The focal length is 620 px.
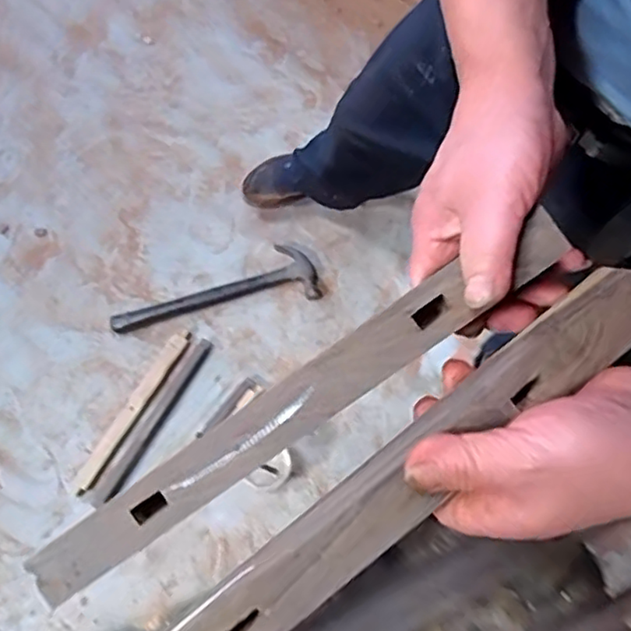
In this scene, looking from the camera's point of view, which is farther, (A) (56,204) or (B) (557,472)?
(A) (56,204)

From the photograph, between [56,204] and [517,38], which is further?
[56,204]

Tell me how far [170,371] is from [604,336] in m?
0.997

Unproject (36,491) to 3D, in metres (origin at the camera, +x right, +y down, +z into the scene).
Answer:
(-0.515, 0.324, 1.150)

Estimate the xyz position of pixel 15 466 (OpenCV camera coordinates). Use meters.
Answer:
(-0.562, 0.282, 1.165)

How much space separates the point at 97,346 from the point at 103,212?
295mm

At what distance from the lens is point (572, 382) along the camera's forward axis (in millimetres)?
303

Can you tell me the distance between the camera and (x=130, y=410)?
1.173 meters

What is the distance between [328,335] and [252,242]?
0.841 ft

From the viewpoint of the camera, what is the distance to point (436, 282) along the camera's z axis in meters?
0.316

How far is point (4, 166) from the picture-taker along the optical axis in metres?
1.371

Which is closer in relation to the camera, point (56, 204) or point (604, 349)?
point (604, 349)

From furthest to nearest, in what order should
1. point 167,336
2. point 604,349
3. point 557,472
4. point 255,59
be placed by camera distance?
point 255,59
point 167,336
point 604,349
point 557,472

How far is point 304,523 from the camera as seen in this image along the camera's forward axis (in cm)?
31.6

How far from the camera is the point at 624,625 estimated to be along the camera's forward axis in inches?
15.39

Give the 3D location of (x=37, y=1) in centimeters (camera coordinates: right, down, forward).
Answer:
(-68.1, -77.1, 152.8)

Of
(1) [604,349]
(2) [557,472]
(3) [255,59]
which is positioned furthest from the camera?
(3) [255,59]

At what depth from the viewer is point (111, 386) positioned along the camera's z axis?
121.0cm

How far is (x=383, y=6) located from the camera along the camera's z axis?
1.465m

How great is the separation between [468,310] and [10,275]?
119.8 cm

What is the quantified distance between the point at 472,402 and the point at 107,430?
99.8 centimetres

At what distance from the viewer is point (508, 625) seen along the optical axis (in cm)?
41.6

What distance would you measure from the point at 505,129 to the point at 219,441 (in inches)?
8.40
